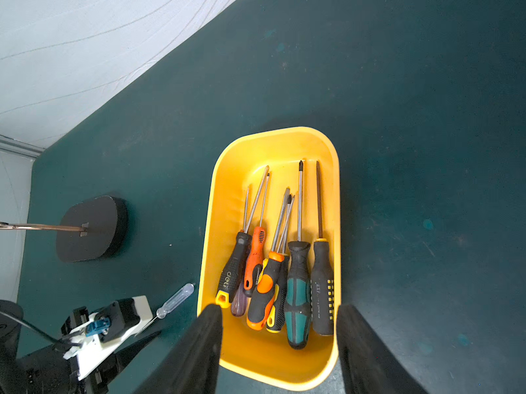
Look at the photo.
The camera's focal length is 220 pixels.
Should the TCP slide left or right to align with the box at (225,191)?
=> Left.
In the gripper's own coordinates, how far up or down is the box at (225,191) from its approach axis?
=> Down 50 mm.
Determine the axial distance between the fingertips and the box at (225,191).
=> 223 mm.
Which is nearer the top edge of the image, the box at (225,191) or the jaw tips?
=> The box at (225,191).
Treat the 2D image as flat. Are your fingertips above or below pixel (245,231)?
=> Below.
